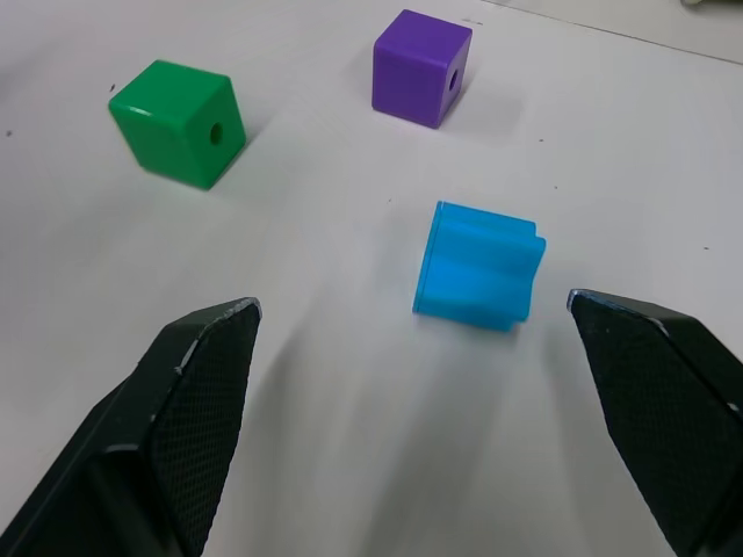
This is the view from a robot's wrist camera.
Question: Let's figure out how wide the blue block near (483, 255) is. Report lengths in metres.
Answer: About 0.030 m across.

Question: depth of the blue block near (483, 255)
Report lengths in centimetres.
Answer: Its depth is about 12.1 cm.

